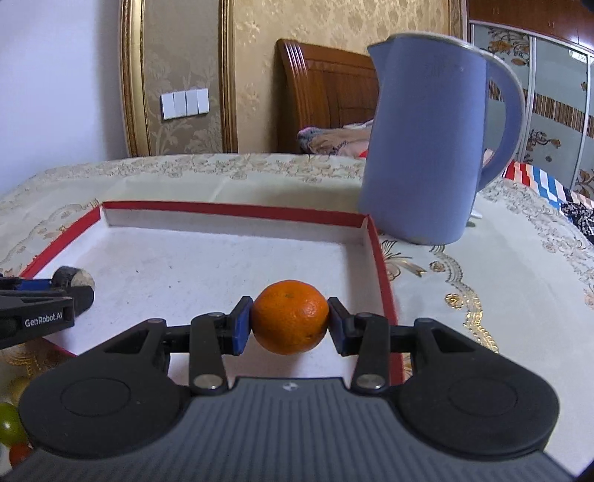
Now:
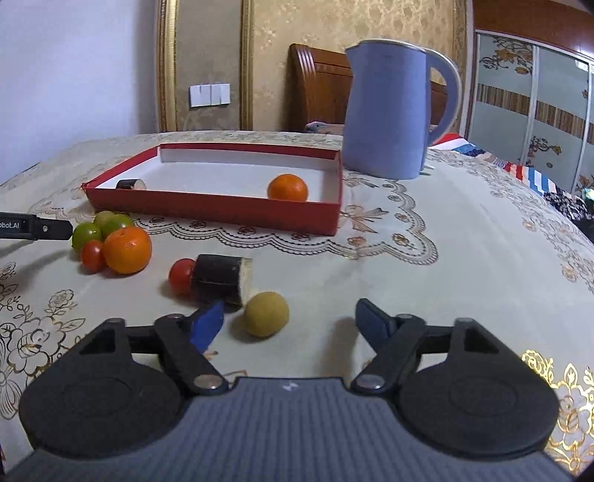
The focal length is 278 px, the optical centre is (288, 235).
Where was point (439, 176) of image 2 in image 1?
[488, 229]
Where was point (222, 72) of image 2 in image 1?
[199, 75]
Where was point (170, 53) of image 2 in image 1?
[136, 57]
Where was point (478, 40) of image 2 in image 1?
[472, 30]
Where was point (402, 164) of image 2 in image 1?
[450, 223]
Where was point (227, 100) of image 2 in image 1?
[206, 108]
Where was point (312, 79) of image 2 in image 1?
[303, 78]
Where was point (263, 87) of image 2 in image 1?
[246, 90]
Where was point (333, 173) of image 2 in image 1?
[358, 249]
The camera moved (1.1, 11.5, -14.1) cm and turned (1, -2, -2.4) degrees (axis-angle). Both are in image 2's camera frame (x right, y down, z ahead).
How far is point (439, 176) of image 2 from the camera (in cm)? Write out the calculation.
Match in image 1: (488, 229)
Lens distortion: too large to triangulate
Depth by eye ≈ 45.5 cm
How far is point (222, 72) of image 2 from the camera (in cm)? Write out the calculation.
Match in image 1: (199, 75)
Lens distortion: too large to triangulate
Depth by eye ≈ 98.7 cm
